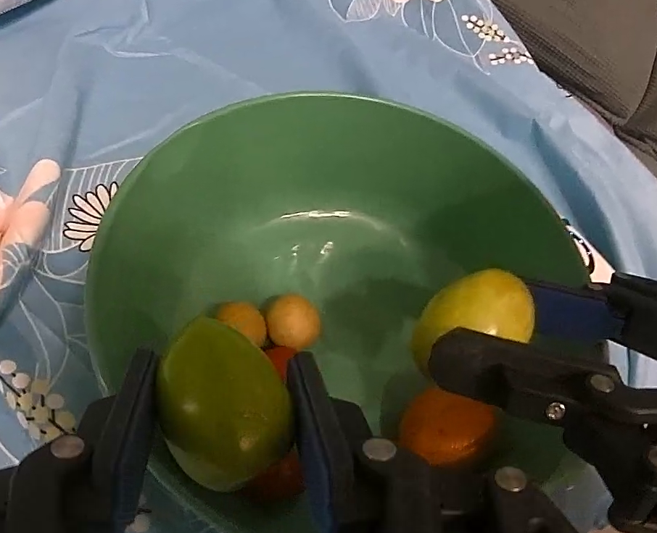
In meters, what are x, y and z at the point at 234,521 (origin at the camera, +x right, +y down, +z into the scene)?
(-0.022, 0.070, 0.105)

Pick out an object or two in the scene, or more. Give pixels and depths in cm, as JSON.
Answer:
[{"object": "green plastic bowl", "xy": [112, 243], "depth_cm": 14.5}, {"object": "green oval fruit", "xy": [221, 410], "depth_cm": 9.3}]

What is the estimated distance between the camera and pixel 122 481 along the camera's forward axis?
6.7 centimetres

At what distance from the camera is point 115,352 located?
129 millimetres

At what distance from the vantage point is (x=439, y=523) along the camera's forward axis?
6.2 centimetres

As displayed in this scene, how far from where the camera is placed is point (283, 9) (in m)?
0.45

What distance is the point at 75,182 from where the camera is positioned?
240mm

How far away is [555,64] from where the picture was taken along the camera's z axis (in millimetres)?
533

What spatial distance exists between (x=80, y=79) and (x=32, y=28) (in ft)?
0.51

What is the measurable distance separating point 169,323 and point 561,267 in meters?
0.18

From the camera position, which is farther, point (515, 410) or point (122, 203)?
point (122, 203)

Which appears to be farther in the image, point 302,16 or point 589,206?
point 302,16

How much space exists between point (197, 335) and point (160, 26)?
0.39 meters

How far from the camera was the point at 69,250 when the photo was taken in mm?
214

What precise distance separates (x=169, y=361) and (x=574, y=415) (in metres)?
0.10

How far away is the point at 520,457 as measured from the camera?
0.506 feet

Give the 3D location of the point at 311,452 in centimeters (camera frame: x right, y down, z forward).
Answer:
(-0.2, 3.8, 8.6)

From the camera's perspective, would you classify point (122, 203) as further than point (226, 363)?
Yes
